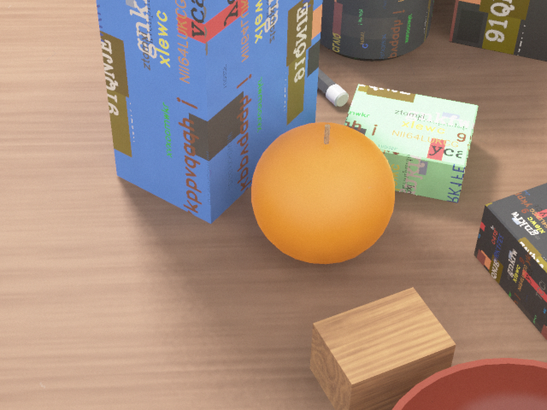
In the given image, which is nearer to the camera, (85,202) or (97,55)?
(85,202)

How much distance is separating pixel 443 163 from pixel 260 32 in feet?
0.387

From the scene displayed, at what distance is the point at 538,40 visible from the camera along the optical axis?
627 millimetres

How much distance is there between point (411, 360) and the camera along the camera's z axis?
0.429 metres

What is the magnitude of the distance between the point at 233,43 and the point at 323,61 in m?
0.169

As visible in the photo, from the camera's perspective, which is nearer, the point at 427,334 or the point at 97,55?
the point at 427,334

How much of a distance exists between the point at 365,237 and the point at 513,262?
7.1 centimetres

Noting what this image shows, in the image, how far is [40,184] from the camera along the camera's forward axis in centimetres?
54.9

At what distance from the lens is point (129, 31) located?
476 mm

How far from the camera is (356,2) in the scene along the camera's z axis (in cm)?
59.9

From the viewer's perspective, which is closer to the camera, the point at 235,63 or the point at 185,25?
the point at 185,25

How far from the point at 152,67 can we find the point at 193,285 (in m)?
0.106

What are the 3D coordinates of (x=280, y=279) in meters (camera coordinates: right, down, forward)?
(0.004, 0.037, 0.503)

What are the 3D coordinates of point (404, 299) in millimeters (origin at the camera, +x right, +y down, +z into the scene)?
(58, 42, 453)

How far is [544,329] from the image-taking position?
476 millimetres

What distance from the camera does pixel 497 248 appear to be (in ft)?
1.617

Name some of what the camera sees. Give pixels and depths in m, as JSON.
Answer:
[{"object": "block", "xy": [379, 352], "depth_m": 0.432}]

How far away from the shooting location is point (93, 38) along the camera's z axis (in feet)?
2.116
